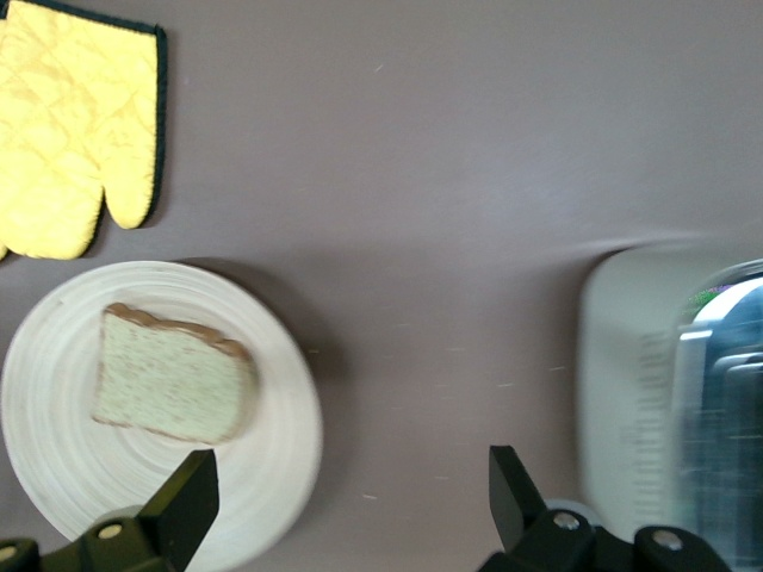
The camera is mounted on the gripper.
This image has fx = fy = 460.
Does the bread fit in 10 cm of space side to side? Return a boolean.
False
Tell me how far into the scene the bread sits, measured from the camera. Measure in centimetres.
42.2 cm, roughly.
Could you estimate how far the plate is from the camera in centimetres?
Looks like 45.4 cm.
